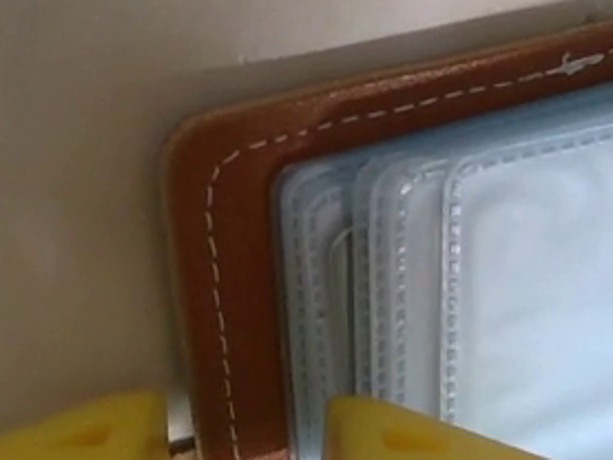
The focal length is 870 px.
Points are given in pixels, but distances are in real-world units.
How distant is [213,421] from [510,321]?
0.033 m

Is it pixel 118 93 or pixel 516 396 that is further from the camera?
pixel 516 396

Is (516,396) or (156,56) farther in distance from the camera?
(516,396)

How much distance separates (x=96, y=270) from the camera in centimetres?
8.6

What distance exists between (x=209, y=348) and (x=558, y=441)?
0.147ft

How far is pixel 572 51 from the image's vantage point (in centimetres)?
9.3

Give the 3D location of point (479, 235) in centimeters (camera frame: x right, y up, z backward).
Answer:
(1.7, 0.0, -8.8)

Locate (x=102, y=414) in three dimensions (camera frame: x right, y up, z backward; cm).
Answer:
(-2.0, -1.8, -8.5)

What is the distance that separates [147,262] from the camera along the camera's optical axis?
88 mm

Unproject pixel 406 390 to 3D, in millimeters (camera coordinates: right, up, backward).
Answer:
(10, -16, -94)

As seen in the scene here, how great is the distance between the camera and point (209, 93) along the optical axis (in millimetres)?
82

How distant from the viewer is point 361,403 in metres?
0.090

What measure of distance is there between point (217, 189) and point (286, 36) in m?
0.016

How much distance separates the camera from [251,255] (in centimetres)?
8.8

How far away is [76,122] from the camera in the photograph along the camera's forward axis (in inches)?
3.07

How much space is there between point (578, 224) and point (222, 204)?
0.122 feet

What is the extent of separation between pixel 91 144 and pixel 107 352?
0.024 meters

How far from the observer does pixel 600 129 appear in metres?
0.089

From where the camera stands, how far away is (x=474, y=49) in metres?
0.092
